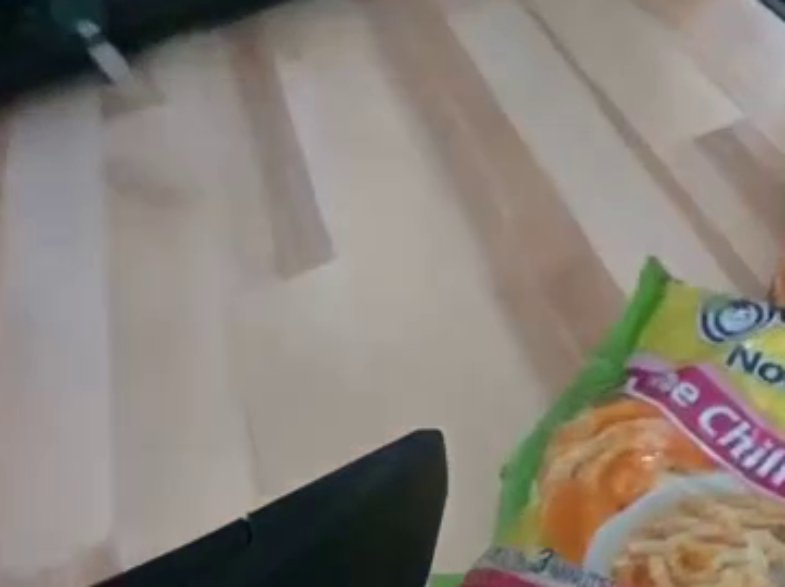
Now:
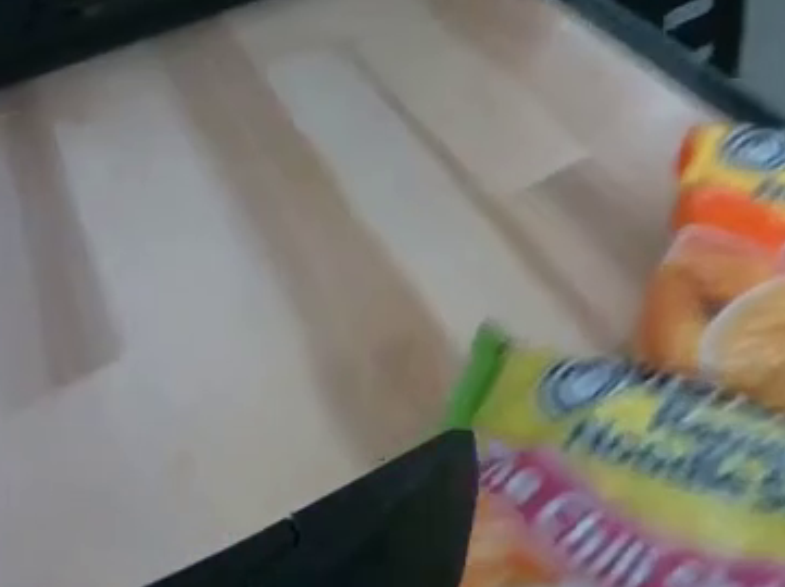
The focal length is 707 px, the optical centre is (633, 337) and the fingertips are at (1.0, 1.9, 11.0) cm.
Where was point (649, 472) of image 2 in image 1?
out of view
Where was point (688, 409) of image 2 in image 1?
out of view
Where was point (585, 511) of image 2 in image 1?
[739, 419]
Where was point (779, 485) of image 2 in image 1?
out of view
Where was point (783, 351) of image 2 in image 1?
out of view
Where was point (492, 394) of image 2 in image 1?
[657, 316]
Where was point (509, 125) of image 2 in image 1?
[670, 84]
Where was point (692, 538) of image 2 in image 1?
out of view
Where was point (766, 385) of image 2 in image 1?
out of view
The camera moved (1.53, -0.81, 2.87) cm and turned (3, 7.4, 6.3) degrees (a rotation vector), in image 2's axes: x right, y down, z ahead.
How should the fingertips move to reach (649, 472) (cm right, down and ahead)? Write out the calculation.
In image 1: out of view, so can't triangulate
Depth by eye: about 14.9 cm
Right of the camera = (x - centre x) * depth / focal length = (649 - 633) * 14.9 / 707 = 0.3 cm
Down from the camera = (y - centre y) * depth / focal length = (472 - 337) * 14.9 / 707 = 2.8 cm
From the fingertips = (right, down, depth) - fingertips = (0.3, 2.8, 14.9) - (1.0, 1.9, 11.0) = (-0.7, 0.9, 3.9) cm
Between the fingers? no
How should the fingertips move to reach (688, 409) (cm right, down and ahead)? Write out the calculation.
In image 1: out of view, so can't triangulate
Depth by eye: about 16.1 cm
Right of the camera = (x - centre x) * depth / focal length = (688 - 633) * 16.1 / 707 = 1.3 cm
Down from the camera = (y - centre y) * depth / focal length = (409 - 337) * 16.1 / 707 = 1.6 cm
From the fingertips = (right, down, depth) - fingertips = (1.3, 1.6, 16.1) - (1.0, 1.9, 11.0) = (0.3, -0.3, 5.1) cm
Between the fingers? no
